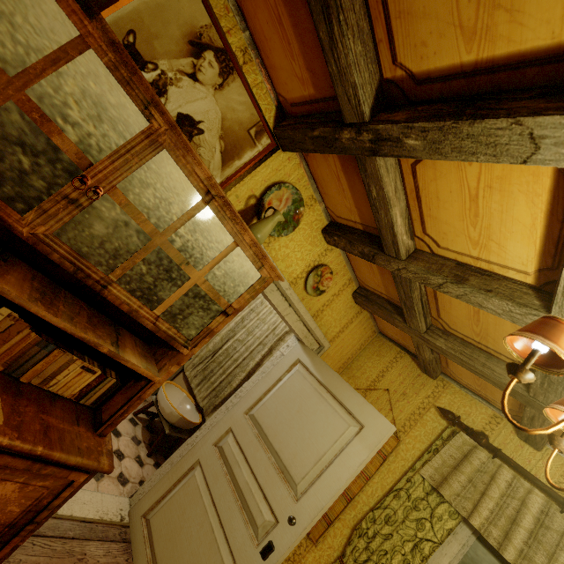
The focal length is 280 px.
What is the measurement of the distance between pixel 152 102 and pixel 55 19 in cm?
29

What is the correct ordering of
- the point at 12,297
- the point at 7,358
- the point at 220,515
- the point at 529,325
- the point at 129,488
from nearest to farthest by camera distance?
the point at 529,325 → the point at 12,297 → the point at 7,358 → the point at 220,515 → the point at 129,488

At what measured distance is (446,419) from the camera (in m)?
2.43

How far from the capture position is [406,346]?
10.1 feet

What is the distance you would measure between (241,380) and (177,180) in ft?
10.0

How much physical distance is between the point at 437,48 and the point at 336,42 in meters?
0.35

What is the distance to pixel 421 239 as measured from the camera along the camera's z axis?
162 centimetres

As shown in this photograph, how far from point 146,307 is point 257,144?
3.82ft

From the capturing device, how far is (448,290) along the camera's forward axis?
5.11 feet

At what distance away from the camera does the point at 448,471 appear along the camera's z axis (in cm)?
217

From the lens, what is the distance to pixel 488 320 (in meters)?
1.68

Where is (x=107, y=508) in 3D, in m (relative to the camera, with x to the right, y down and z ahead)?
(-1.42, 1.84, 2.29)

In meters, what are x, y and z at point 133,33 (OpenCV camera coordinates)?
(-0.66, -1.11, 1.26)

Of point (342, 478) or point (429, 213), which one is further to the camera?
point (342, 478)

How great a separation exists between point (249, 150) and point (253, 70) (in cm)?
41

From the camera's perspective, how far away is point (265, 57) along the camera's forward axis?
154 centimetres

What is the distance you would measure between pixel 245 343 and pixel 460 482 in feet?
9.28

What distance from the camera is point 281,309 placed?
235cm

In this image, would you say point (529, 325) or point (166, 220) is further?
point (166, 220)

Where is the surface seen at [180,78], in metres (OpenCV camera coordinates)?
(-0.51, -1.01, 1.41)

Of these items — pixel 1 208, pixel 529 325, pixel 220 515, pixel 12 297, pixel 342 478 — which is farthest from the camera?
pixel 220 515

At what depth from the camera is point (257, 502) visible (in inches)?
79.2

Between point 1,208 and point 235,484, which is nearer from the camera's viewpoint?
point 1,208
